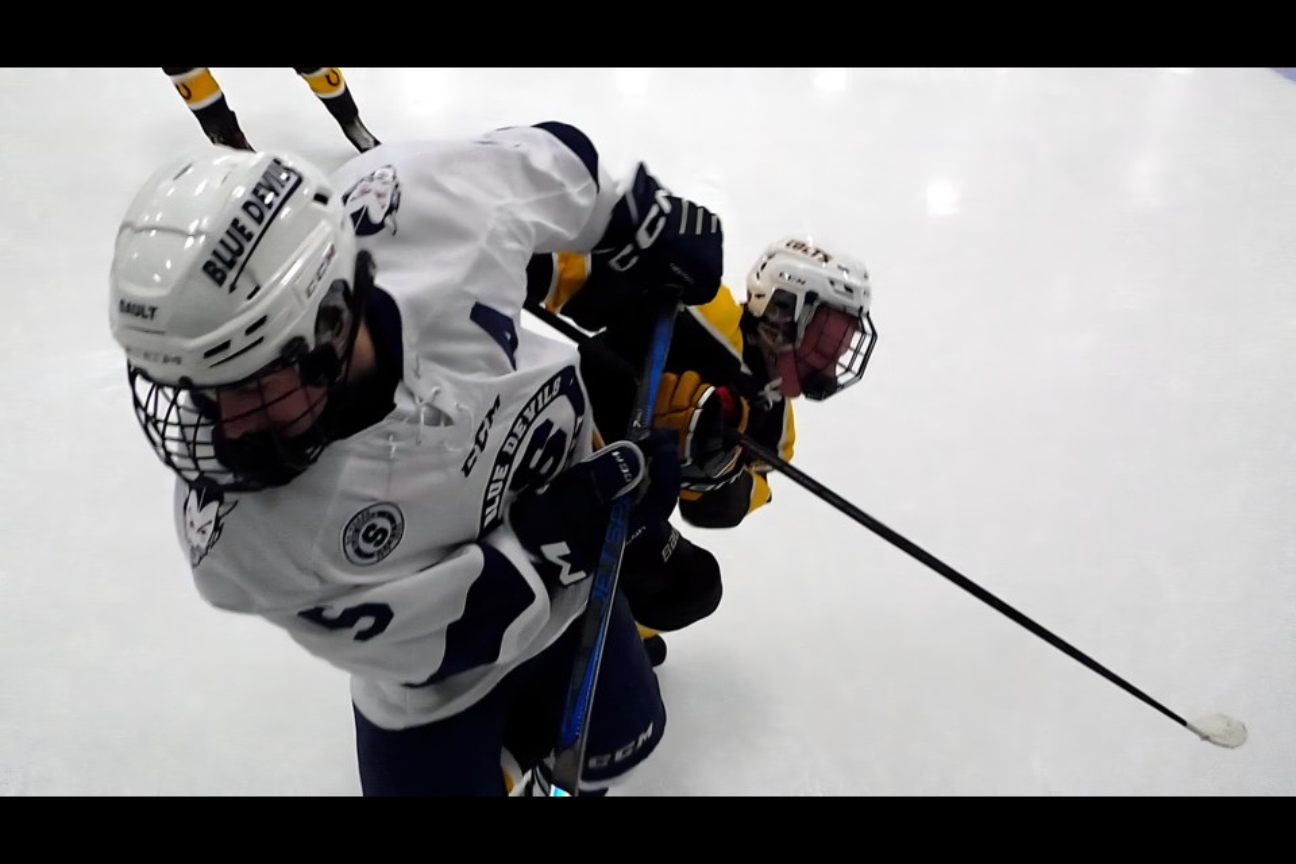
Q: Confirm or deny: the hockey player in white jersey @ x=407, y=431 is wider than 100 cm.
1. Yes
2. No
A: 2. No
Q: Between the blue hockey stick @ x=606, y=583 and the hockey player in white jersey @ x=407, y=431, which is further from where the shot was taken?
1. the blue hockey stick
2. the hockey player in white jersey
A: 1. the blue hockey stick
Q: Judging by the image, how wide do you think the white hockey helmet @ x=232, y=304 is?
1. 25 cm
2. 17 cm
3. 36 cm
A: 1. 25 cm
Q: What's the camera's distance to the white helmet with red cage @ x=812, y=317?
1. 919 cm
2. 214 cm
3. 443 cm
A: 2. 214 cm
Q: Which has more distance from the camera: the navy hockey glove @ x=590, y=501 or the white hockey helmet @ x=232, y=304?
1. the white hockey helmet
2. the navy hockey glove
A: 2. the navy hockey glove
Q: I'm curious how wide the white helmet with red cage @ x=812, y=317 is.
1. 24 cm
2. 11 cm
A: 1. 24 cm
